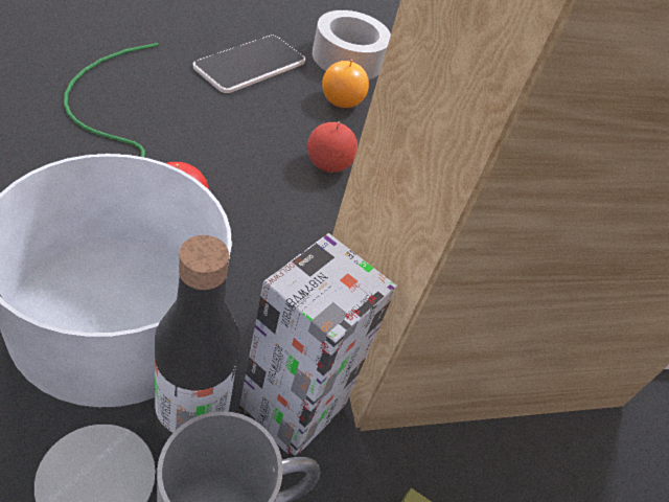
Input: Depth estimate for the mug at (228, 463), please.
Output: Roughly 52.5 cm
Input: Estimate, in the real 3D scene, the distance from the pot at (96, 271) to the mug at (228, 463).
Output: Roughly 24.7 cm
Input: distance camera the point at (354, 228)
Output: Roughly 59.4 cm
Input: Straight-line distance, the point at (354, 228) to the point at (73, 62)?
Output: Roughly 50.7 cm
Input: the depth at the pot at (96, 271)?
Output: Roughly 65.0 cm
